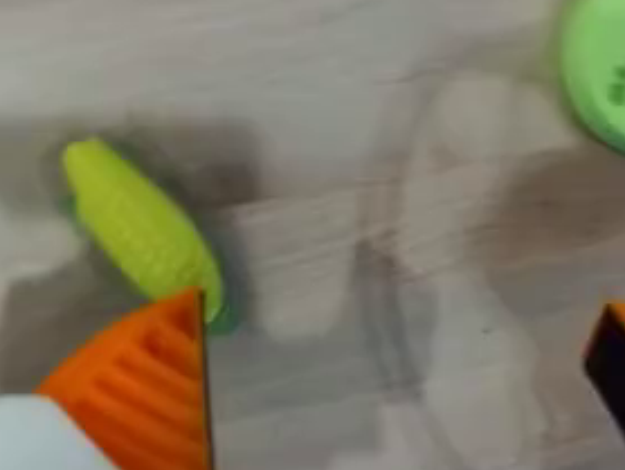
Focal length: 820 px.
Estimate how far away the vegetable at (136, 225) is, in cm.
32.4
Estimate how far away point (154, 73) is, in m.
0.35
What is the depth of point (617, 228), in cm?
39.0
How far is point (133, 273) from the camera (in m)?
0.32
